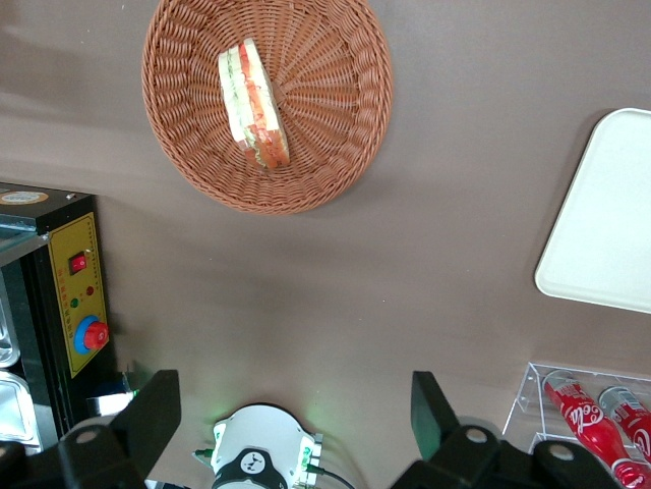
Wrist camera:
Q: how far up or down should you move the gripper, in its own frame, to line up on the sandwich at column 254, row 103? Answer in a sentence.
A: The gripper's vertical error to the sandwich at column 254, row 103, expressed in its own frame, is 0.163 m up.
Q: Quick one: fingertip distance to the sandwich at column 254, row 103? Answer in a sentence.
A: Distance from the claw tips to the sandwich at column 254, row 103 is estimated at 0.335 m.
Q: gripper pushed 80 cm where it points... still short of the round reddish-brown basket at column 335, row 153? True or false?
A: False.
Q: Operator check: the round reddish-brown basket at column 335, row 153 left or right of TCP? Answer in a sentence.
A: The lateral correction needed for the round reddish-brown basket at column 335, row 153 is to the right.
